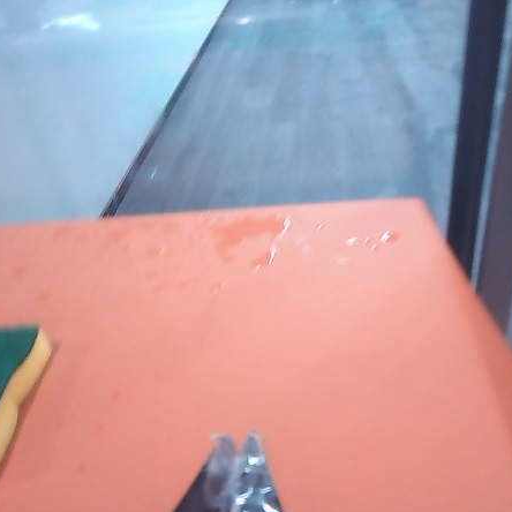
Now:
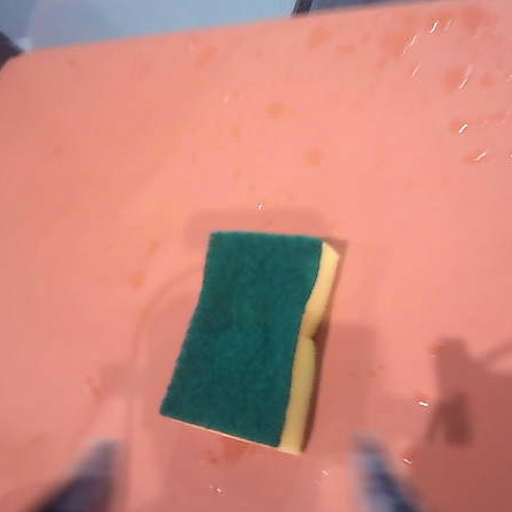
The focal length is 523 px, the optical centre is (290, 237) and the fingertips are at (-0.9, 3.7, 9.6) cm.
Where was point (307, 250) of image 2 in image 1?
[24, 335]
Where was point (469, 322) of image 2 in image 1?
[146, 378]
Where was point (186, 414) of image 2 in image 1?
out of view
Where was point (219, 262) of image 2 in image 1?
out of view
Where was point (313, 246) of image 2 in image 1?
[30, 331]
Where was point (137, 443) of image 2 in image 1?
out of view
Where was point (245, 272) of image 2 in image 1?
out of view
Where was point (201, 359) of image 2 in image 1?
out of view
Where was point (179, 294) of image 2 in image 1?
out of view
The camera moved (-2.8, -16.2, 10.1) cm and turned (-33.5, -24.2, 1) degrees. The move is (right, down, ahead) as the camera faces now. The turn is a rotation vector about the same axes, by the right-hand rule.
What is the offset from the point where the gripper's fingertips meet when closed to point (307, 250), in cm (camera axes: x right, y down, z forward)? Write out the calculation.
In image 1: (24, 335)
Lens distortion: small
With the camera's turn undone = (24, 335) rotated by (33.5, 24.2, -1) degrees = (261, 21)
Disparity in y = 21 - 250 = -229 px
Pixels from centre = 21 - 237 = -216 px
Depth = (focal length · move down - pixels from centre · move ahead) / disparity = (523 · (-16.2) - (-216) · 10.1) / (-229) = (-8472.6 - (-2181.6)) / (-229) = -6291 / (-229) = 27.5 cm
Right of the camera = (x - centre x) · depth / focal length = (307 - 290) · 27.5 / 523 = 0.9 cm
Down from the camera = (y - centre y) · depth / focal length = (250 - 237) · 27.5 / 523 = 0.7 cm
Offset = (right, down, depth) - fingertips = (0.9, 0.7, 27.5) - (-0.9, 3.7, 9.6) = (1.8, -3.0, 17.9) cm
Between the fingers? no
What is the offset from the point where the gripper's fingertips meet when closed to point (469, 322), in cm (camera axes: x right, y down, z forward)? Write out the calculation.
In image 1: (146, 378)
Lens distortion: small
With the camera's turn undone = (146, 378) rotated by (33.5, 24.2, -1) degrees = (377, 59)
Disparity in y = 59 - 322 = -263 px
Pixels from centre = 59 - 237 = -178 px
Depth = (focal length · move down - pixels from centre · move ahead) / disparity = (523 · (-16.2) - (-178) · 10.1) / (-263) = (-8472.6 - (-1797.8)) / (-263) = -6674.8 / (-263) = 25.4 cm
Right of the camera = (x - centre x) · depth / focal length = (469 - 290) · 25.4 / 523 = 8.7 cm
Down from the camera = (y - centre y) · depth / focal length = (322 - 237) · 25.4 / 523 = 4.1 cm
Offset = (right, down, depth) - fingertips = (8.7, 4.1, 25.4) - (-0.9, 3.7, 9.6) = (9.6, 0.4, 15.8) cm
Between the fingers? no
